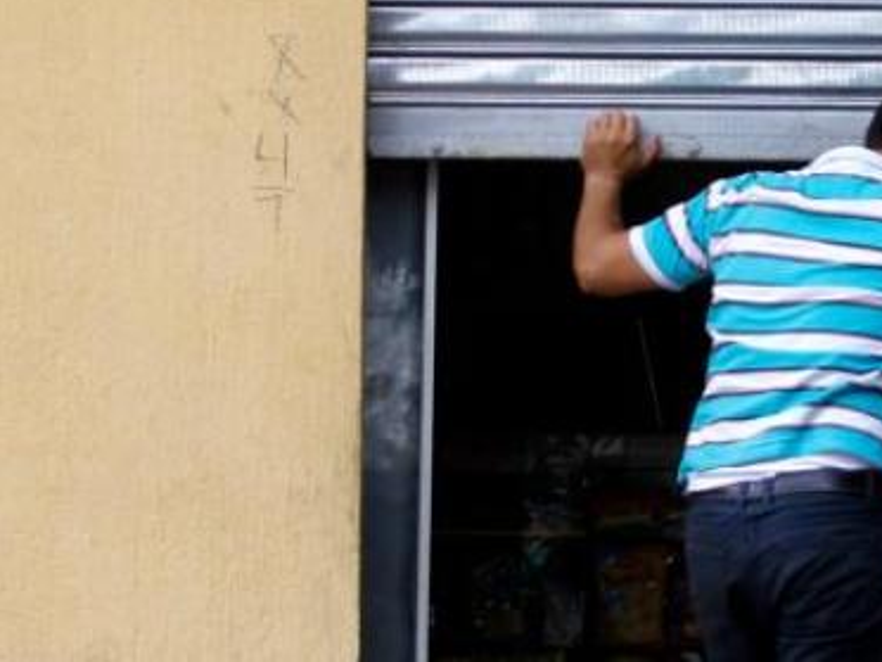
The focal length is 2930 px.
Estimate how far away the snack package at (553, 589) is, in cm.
766.0
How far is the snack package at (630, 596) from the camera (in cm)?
768.8
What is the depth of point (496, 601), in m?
7.594
